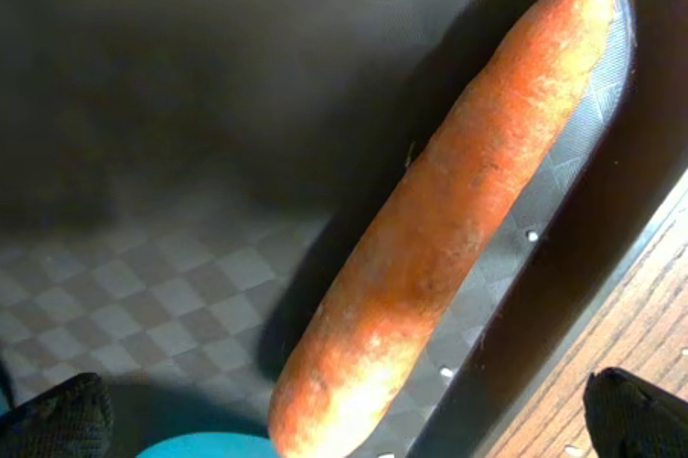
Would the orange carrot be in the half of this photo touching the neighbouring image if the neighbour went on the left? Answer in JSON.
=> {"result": "no"}
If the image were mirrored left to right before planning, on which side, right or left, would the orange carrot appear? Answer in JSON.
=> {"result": "left"}
